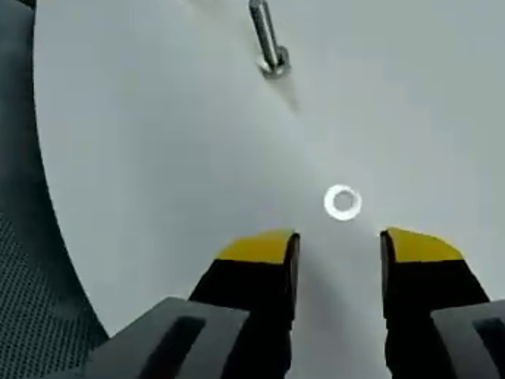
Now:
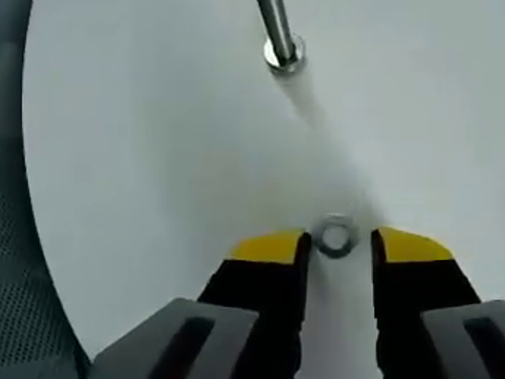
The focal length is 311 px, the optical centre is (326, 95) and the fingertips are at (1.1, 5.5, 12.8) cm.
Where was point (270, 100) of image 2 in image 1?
[266, 99]
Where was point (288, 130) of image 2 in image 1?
[282, 127]
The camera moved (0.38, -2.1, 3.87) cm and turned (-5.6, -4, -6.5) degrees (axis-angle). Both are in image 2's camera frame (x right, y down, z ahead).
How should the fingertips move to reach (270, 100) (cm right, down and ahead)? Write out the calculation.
In image 1: (266, 99)
Lens distortion: small
Without the rotation = (266, 99) rotated by (5.6, 4, 6.5) degrees = (290, 63)
Parallax in y = 63 − 100 = -37 px
Pixels from centre = 63 − 95 = -32 px
Depth = (focal length × move down − pixels from centre × move ahead) / parallax = (311 × (-2.1) − (-32) × 3.87) / (-37) = (-653.1 − (-123.84)) / (-37) = -529.26 / (-37) = 14.3 cm
Right of the camera = (x − centre x) × depth / focal length = (270 − 326) × 14.3 / 311 = -2.6 cm
Down from the camera = (y − centre y) × depth / focal length = (100 − 95) × 14.3 / 311 = 0.2 cm
From the fingertips = (right, down, depth) − fingertips = (-2.6, 0.2, 14.3) − (1.1, 5.5, 12.8) = (-3.7, -5.3, 1.5) cm
Between the fingers? no
